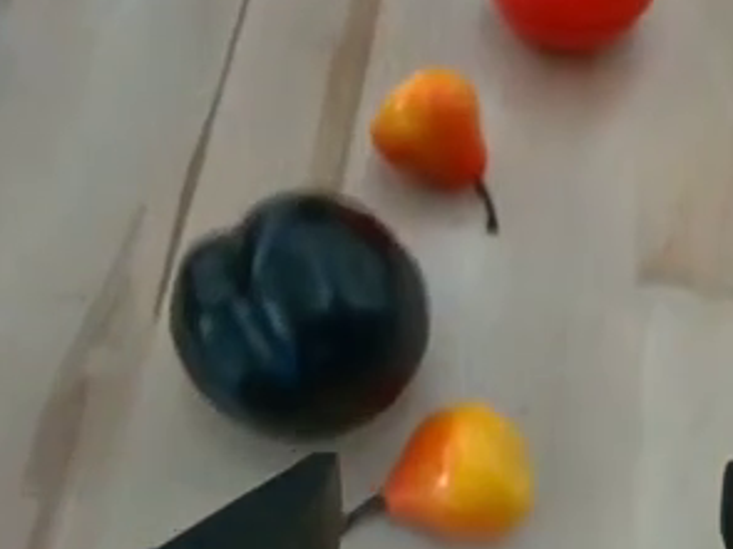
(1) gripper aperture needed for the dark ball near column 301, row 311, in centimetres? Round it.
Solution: About 5 cm.
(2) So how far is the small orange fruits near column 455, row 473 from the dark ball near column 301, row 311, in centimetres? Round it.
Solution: About 5 cm.
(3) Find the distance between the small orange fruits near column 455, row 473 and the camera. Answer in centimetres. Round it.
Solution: About 18 cm.
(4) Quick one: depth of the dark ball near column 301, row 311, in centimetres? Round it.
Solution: About 17 cm.
